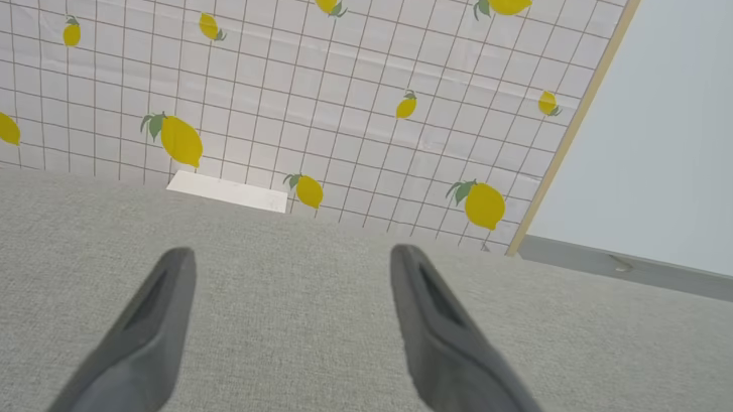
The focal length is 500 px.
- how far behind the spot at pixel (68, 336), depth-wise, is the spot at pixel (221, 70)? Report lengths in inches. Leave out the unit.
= 24.1
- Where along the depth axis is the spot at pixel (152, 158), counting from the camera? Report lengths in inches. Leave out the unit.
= 36.1
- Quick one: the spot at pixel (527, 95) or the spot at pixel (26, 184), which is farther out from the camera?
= spot at pixel (527, 95)
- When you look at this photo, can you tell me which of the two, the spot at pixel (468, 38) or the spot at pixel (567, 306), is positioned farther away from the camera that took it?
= spot at pixel (468, 38)
